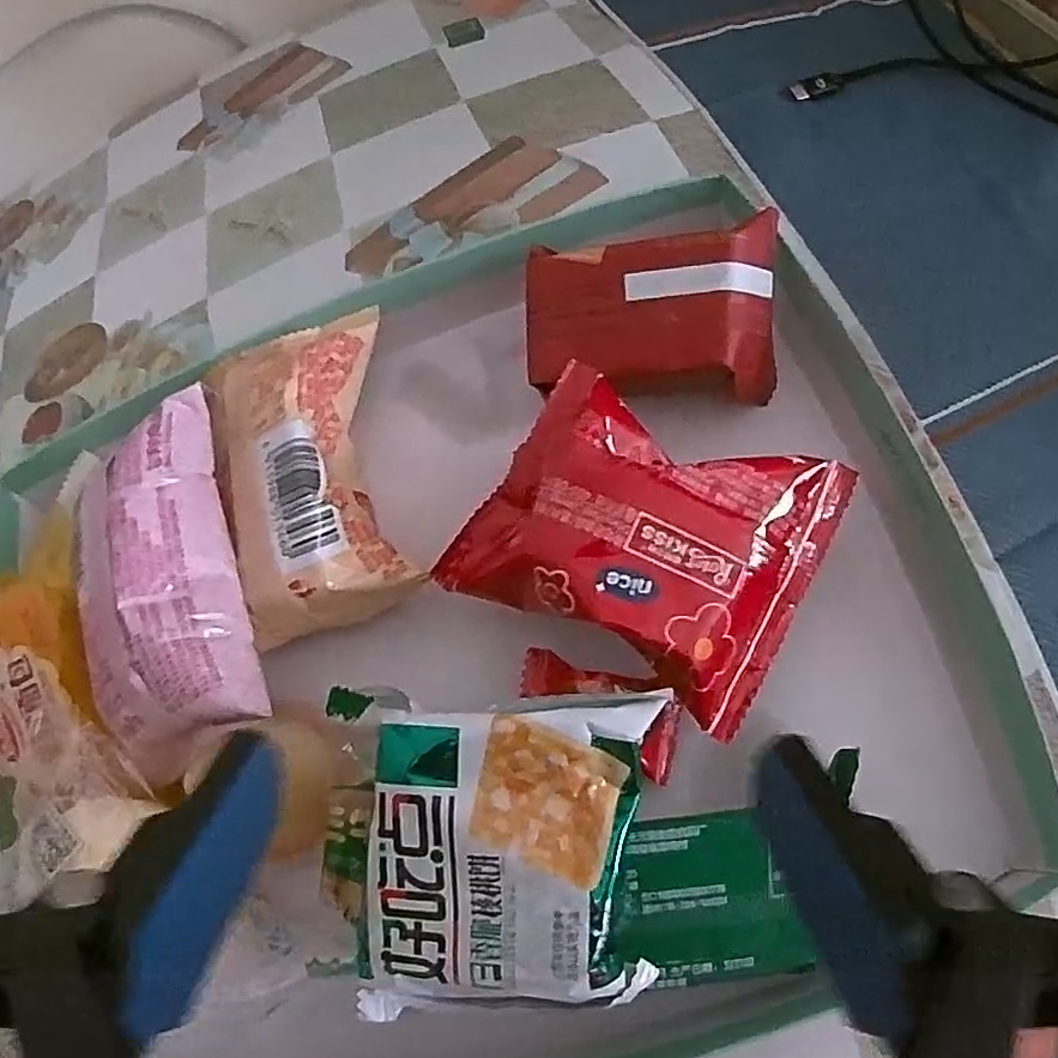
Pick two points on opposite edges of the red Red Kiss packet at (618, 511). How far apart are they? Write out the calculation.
Actual size ≈ 8.0 cm
Endpoints: (514, 453), (794, 610)
Size in pixels = √((794 - 514)² + (610 - 453)²) = 321 px
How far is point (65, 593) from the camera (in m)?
0.180
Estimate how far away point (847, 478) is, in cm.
16.8
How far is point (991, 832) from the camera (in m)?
0.150
